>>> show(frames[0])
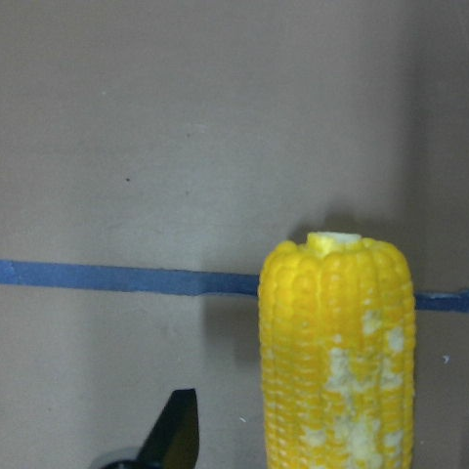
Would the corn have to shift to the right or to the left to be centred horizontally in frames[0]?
left

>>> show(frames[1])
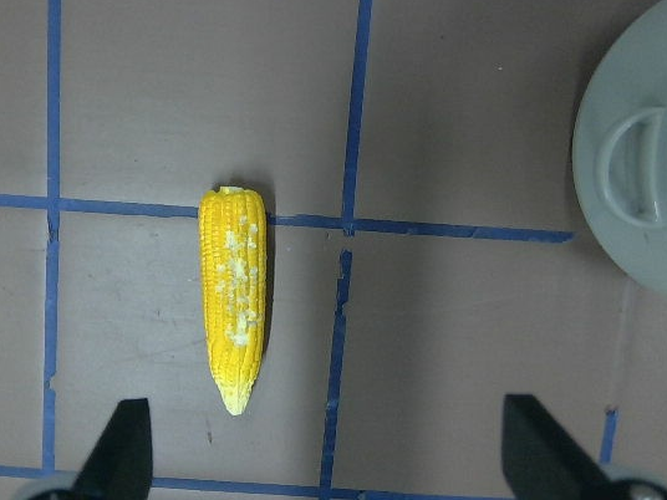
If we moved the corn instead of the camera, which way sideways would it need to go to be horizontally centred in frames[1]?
right

